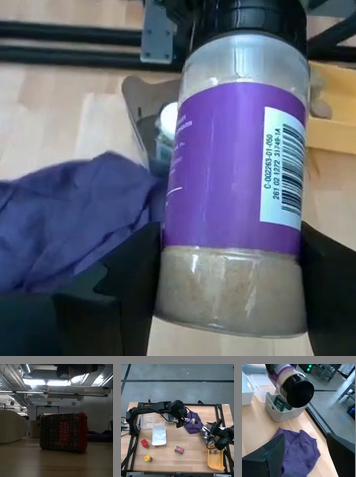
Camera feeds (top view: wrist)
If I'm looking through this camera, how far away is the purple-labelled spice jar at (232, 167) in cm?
8.7
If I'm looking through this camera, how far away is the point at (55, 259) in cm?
35.6
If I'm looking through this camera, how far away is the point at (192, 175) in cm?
9.2
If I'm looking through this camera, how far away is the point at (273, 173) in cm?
8.7
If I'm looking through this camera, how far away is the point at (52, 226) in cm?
38.1
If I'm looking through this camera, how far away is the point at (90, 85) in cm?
49.8
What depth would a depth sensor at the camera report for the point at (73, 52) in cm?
50.8
